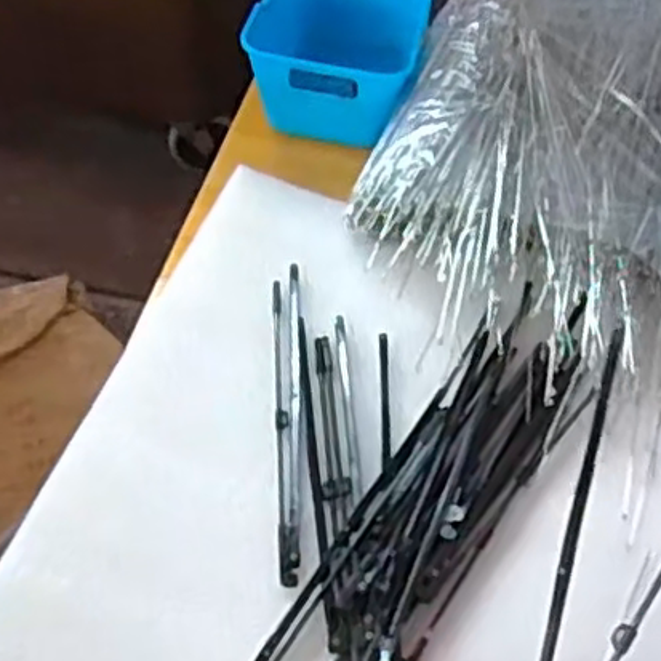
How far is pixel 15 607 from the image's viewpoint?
0.39m

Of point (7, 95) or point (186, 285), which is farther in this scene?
point (7, 95)

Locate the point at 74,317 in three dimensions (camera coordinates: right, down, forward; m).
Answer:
(-0.300, -0.014, 1.122)

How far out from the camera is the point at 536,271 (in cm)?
49.3

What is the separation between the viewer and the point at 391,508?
0.42 m

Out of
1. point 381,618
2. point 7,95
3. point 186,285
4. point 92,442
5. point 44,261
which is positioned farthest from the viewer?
point 7,95

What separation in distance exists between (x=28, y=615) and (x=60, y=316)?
77.0 cm

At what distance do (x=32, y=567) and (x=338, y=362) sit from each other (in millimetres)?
179

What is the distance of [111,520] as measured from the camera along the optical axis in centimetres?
41.8

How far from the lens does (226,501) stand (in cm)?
43.1

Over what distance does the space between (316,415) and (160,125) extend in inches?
34.49

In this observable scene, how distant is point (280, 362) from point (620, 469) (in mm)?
177

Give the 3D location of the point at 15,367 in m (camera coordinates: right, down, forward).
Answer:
(-0.364, 0.043, 1.105)

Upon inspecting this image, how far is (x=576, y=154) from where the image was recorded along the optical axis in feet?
1.74

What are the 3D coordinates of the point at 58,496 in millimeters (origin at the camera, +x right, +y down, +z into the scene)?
(-120, 74, 419)

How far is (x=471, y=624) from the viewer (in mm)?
400

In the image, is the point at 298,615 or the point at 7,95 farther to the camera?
the point at 7,95

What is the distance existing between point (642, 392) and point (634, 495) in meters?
0.06

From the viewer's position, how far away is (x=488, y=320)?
1.582 ft

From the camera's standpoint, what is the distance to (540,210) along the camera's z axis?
1.664 feet

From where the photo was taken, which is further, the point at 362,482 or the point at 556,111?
the point at 556,111

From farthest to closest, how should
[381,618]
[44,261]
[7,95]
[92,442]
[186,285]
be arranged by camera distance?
1. [7,95]
2. [44,261]
3. [186,285]
4. [92,442]
5. [381,618]

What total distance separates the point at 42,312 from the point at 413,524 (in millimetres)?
800
